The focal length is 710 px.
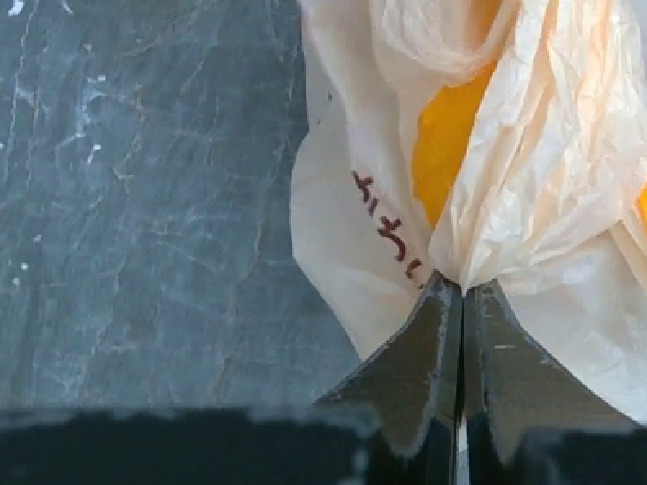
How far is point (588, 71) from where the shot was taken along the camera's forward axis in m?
0.121

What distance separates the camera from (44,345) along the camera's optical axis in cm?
34.4

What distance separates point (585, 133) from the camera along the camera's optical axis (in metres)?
0.120

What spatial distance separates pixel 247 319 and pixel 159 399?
0.168 feet

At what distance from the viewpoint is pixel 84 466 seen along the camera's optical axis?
0.035 meters

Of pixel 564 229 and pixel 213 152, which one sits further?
pixel 213 152

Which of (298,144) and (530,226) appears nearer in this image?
(530,226)

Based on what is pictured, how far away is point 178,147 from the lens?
334mm

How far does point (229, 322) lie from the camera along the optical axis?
12.96 inches

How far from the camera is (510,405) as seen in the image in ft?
0.249

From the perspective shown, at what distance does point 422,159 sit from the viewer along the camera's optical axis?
155mm

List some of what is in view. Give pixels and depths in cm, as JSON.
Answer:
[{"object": "bag", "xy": [539, 92], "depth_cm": 12.2}]

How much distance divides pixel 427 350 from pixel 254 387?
0.785ft

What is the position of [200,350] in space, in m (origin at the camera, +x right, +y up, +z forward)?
(-0.051, -0.046, 0.331)

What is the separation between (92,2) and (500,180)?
0.907 ft

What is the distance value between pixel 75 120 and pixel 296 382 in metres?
0.153

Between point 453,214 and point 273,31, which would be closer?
point 453,214

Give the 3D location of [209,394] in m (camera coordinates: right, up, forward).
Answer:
(-0.047, -0.066, 0.331)
